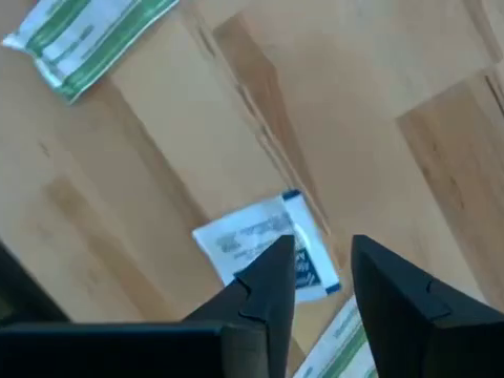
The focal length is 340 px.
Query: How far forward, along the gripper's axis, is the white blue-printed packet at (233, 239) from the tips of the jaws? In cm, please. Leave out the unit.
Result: 4.5
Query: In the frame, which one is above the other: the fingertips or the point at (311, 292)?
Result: the fingertips
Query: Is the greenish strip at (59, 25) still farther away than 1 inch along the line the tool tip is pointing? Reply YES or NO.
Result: YES
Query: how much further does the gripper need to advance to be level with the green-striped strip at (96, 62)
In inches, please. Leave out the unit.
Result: 2.0
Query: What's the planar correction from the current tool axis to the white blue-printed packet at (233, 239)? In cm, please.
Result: 4.0 to the left, 2.2 down
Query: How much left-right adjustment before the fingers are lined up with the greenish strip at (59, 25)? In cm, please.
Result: 10.5 to the left
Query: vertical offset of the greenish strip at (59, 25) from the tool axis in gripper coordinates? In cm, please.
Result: 7.0 up
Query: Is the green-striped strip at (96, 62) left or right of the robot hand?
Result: left
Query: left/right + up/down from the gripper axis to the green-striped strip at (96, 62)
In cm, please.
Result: 9.2 to the left, 5.6 up
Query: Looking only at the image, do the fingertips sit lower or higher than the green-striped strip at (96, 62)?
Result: lower
